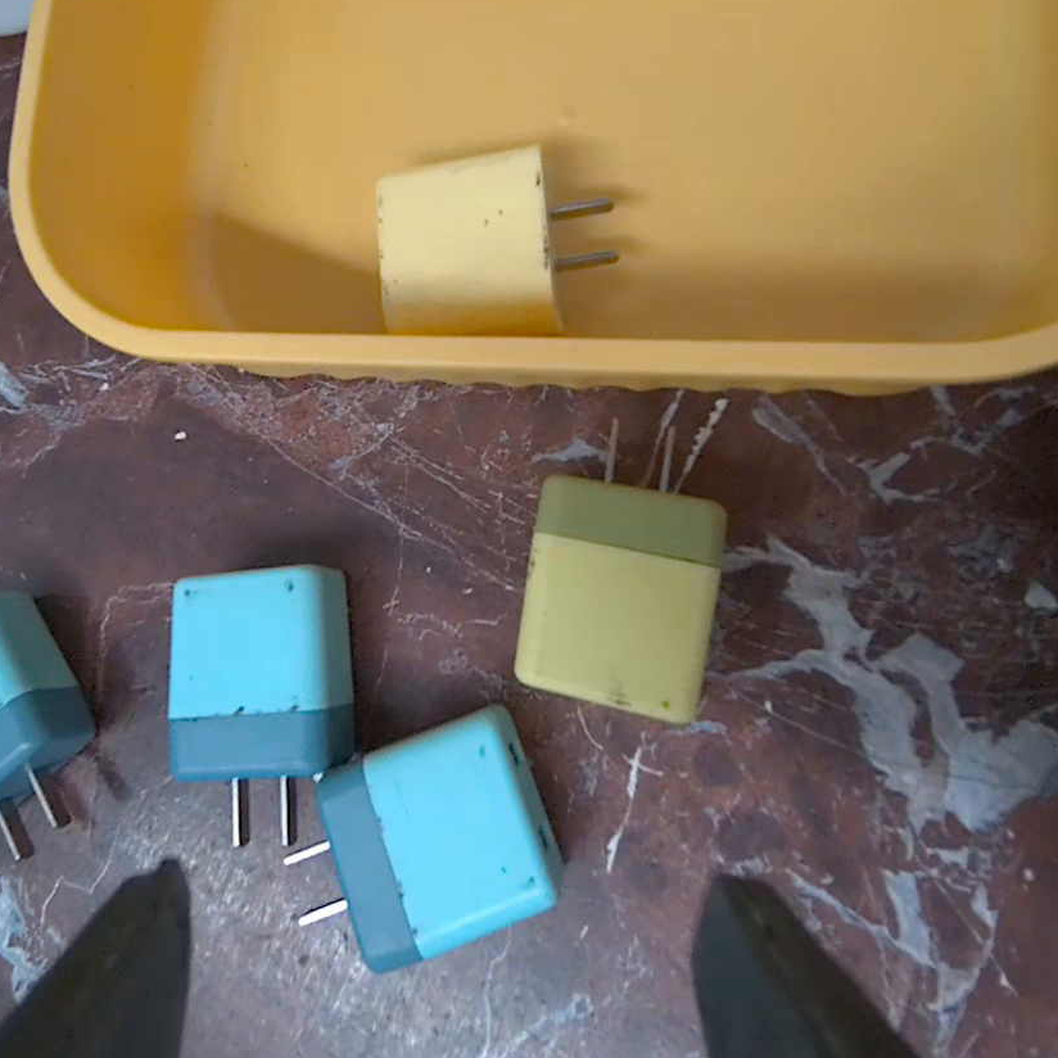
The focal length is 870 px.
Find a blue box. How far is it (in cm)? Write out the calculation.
Position in the image: (263, 634)
Endpoints: (170, 677), (351, 669)
Apparent size = √((351 - 170)² + (677 - 669)²) = 181 px
Real size ≈ 4.4 cm
Depth = focal length × real size / apparent size = 870 × 4.4 / 181 = 21.1 cm
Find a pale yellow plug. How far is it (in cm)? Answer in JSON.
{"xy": [469, 266], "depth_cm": 20.8}
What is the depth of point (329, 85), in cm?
25.7
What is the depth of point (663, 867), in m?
0.202
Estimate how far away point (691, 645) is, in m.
0.185
